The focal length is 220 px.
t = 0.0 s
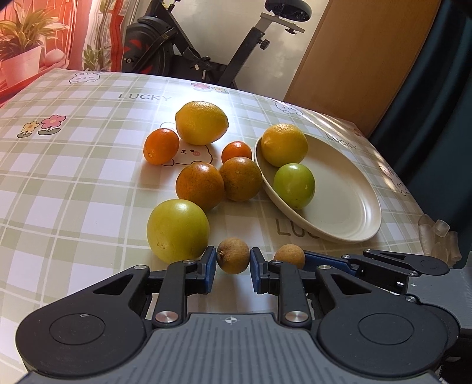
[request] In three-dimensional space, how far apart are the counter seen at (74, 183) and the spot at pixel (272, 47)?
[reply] The segment joining the counter seen at (74, 183) and the spot at pixel (272, 47) has a length of 50.7 in.
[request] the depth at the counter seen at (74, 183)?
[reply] The counter seen at (74, 183) sits 6.9 in from the camera.
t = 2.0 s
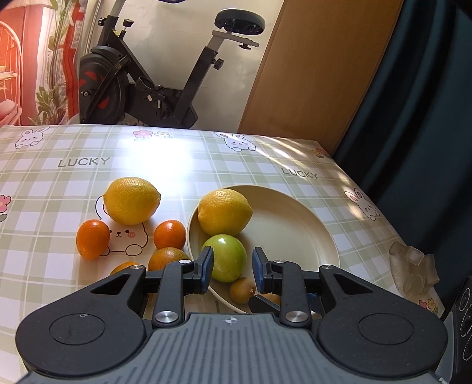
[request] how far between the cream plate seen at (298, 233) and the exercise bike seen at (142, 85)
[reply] The direct distance between the cream plate seen at (298, 233) and the exercise bike seen at (142, 85) works out to 30.4 in.
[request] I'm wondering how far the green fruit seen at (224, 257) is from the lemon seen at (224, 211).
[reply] distance from the lemon seen at (224, 211) to the green fruit seen at (224, 257) is roughly 2.0 in
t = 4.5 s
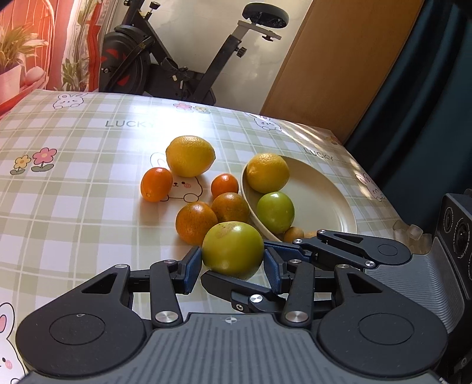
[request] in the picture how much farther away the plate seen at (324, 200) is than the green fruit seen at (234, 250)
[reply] The front-to-back separation from the green fruit seen at (234, 250) back to the plate seen at (324, 200) is 8.8 in.
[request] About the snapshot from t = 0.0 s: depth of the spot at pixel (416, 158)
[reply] The spot at pixel (416, 158) sits 17.5 in from the camera.
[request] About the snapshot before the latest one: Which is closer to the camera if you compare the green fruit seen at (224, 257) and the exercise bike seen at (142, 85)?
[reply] Looking at the green fruit seen at (224, 257) and the exercise bike seen at (142, 85), what sits nearer the lens is the green fruit.
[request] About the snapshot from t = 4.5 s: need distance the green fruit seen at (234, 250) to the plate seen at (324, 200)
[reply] The segment joining the green fruit seen at (234, 250) and the plate seen at (324, 200) has a length of 10.7 in.
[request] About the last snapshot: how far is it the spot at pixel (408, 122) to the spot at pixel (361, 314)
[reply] Measured in 3D, the distance from the spot at pixel (408, 122) to the spot at pixel (361, 314) is 26.0 in.
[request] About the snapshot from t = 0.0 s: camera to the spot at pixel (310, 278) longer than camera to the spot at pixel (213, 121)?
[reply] No
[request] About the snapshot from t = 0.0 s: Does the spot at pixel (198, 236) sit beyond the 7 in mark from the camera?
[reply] No
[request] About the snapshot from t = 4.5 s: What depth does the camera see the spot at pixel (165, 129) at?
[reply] The range from the camera to the spot at pixel (165, 129) is 13.8 in.
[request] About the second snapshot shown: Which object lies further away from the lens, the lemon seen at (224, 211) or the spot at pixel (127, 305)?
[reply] Comparing the lemon seen at (224, 211) with the spot at pixel (127, 305), the object at greater depth is the lemon seen at (224, 211).
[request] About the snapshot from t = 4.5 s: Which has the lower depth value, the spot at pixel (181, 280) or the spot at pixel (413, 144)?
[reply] Between the spot at pixel (181, 280) and the spot at pixel (413, 144), the lens is nearest to the spot at pixel (181, 280).
